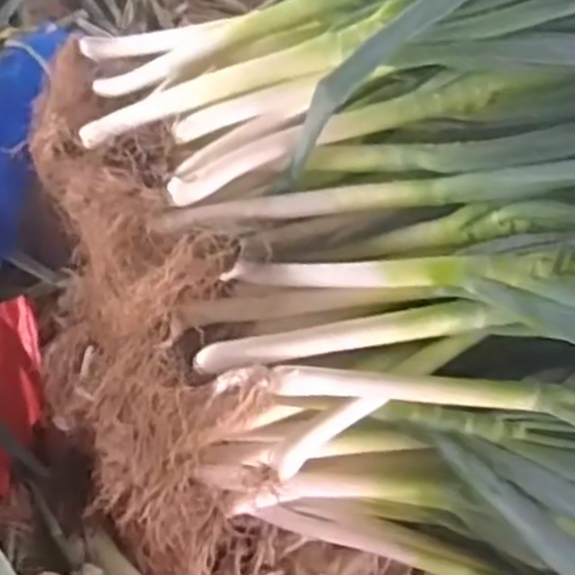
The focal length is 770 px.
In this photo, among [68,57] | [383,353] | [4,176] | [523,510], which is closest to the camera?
[523,510]

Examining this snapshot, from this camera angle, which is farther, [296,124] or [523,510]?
[296,124]

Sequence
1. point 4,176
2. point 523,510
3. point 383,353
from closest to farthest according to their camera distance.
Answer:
1. point 523,510
2. point 383,353
3. point 4,176

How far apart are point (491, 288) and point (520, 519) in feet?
0.724

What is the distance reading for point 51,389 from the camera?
2.950ft

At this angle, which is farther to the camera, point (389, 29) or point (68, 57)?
point (68, 57)

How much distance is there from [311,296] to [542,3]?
1.177ft

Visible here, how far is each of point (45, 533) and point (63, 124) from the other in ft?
1.518

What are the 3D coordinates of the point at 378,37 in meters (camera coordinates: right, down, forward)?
(0.088, -0.239, 0.763)

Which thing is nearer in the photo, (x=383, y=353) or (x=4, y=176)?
(x=383, y=353)

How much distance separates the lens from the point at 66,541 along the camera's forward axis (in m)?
0.852

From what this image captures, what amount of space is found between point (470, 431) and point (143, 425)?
325 millimetres

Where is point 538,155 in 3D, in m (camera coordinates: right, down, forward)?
(0.241, -0.125, 0.751)

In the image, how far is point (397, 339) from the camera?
0.771 meters

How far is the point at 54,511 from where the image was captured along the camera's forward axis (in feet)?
2.849

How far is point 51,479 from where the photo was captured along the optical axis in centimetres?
88.2

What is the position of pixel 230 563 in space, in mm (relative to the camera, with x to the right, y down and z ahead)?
(-65, 312, 856)

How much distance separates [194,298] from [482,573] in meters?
0.426

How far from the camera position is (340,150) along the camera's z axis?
2.766 ft

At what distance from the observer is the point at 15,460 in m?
0.897

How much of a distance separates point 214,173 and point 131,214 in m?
0.098

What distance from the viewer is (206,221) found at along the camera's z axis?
0.841 meters

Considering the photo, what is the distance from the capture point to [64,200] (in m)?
0.868
